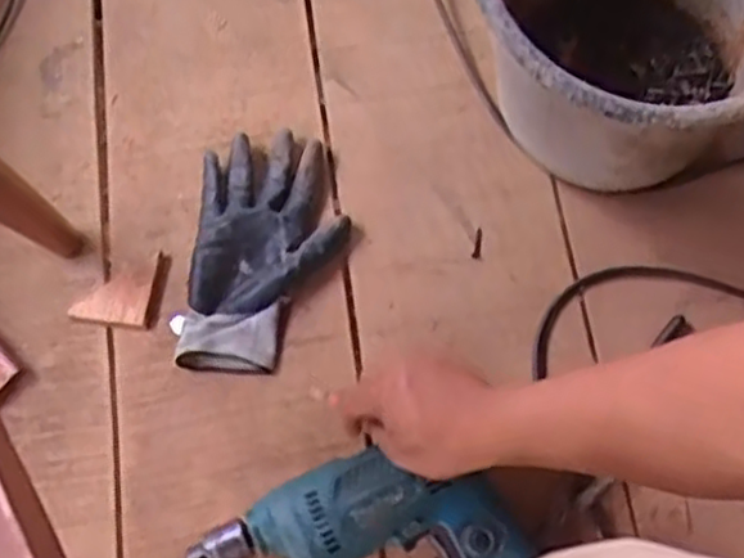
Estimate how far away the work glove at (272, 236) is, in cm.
75.7
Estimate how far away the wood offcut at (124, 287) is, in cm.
74.8
